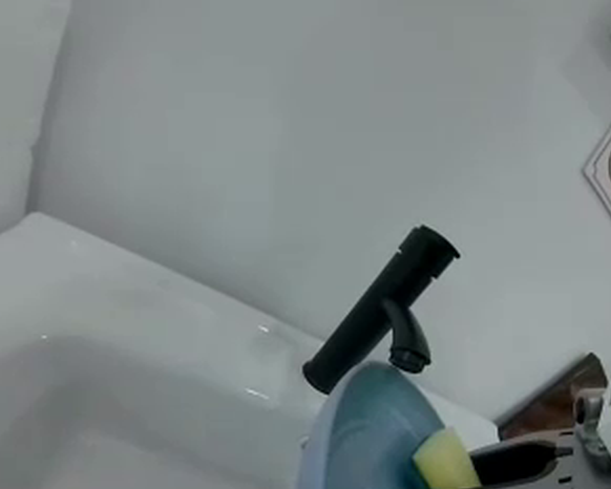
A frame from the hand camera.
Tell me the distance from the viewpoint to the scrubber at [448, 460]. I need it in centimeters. Roughly 16.2 centimeters.
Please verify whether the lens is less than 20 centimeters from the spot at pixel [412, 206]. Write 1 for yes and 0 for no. 0
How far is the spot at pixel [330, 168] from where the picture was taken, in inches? Roughly 13.4 inches.
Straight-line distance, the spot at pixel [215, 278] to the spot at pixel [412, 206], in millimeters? Roughly 236 millimeters.
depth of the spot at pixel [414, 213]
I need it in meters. Roughly 0.355 meters.
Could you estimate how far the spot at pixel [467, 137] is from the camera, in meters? Roughly 0.336 meters.
